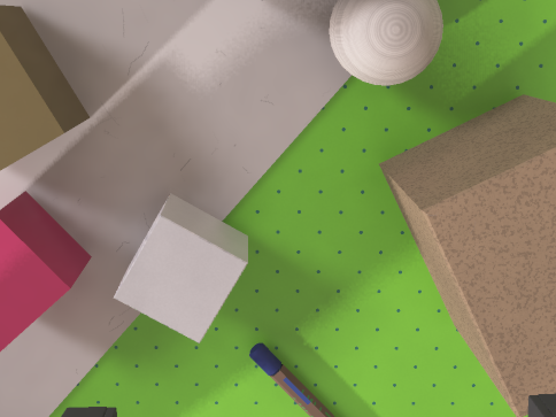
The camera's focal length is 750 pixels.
So how far away from us is the point at (440, 82) in this picture? Answer in cm.
Answer:
approximately 29.4 cm
Is the pencil @ (309, 403) nearer than 50 cm to the camera or not? True or false?
Answer:
true
What is the distance between the camera and the cube @ (184, 269)? Answer in cm.
Answer:
approximately 26.9 cm
Give me the depth of the ball @ (386, 28). Answer in cm.
Answer:
approximately 24.8 cm
Work out whether the point at (262, 75) or the box @ (542, 247) is the more distant one.
Answer:
the point at (262, 75)
Depth of the point at (95, 29) from the viewer? Answer in cm.
Answer:
approximately 28.2 cm
Checking: how far is the point at (153, 358) from my camera right now? Answer in cm.
Answer:
approximately 31.7 cm
Please tell me the depth of the point at (170, 184) as seen from the camera. Answer in cm.
Answer:
approximately 29.8 cm
